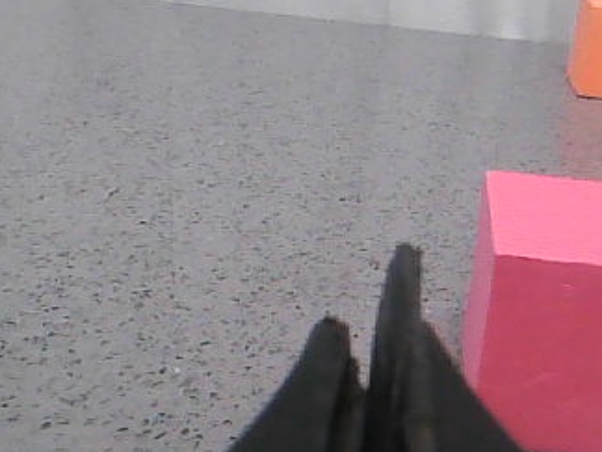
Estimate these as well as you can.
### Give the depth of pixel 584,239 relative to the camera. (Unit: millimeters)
244

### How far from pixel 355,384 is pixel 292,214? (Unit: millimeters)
283

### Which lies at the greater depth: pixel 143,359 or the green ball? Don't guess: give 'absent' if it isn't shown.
absent

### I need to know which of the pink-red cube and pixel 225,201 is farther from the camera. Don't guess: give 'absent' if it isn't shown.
pixel 225,201

